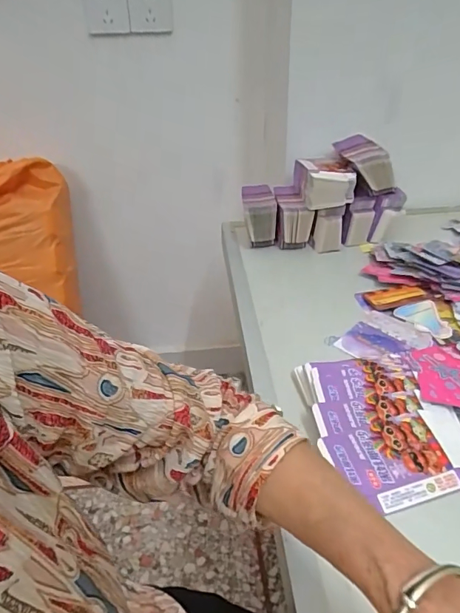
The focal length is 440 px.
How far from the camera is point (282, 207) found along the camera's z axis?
812 mm

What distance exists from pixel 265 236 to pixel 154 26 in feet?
1.631

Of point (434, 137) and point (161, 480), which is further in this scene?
point (434, 137)

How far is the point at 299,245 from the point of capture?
834 millimetres

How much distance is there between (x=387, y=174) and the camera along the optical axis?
78.0 cm

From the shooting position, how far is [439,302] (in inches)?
25.50

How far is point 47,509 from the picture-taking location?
23.7cm

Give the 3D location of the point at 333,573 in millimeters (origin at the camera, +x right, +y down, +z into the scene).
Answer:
(86, 223, 366)

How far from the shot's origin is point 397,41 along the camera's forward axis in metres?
0.698

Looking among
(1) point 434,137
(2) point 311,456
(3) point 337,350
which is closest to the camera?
(2) point 311,456

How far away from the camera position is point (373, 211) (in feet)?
2.647

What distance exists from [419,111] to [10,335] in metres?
0.994

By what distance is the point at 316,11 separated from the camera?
0.644 m

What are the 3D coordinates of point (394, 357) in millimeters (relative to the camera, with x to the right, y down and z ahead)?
(205, 64, 555)

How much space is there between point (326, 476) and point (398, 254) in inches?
22.09

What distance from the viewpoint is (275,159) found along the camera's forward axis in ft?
3.610

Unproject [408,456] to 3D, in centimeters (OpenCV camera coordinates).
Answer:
(17.8, 15.0, 44.4)

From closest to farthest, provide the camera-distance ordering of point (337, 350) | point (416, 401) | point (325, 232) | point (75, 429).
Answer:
1. point (75, 429)
2. point (416, 401)
3. point (337, 350)
4. point (325, 232)

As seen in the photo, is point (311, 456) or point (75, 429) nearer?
point (75, 429)

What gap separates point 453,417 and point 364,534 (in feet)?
0.960

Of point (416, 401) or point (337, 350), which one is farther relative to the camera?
point (337, 350)

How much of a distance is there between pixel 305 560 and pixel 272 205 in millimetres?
598

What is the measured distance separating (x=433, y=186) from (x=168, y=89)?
74.3 centimetres
